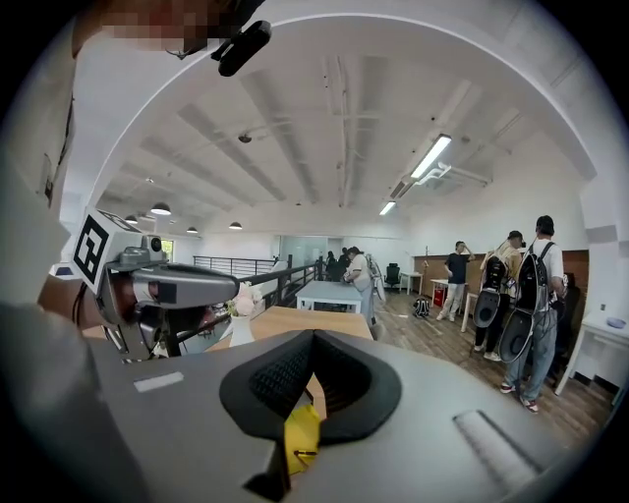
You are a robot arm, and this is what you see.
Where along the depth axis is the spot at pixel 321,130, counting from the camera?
Looks like 7.7 ft.
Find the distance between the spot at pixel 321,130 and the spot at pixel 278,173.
Around 7.1 ft.
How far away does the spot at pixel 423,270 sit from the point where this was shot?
Its depth is about 15.5 ft.
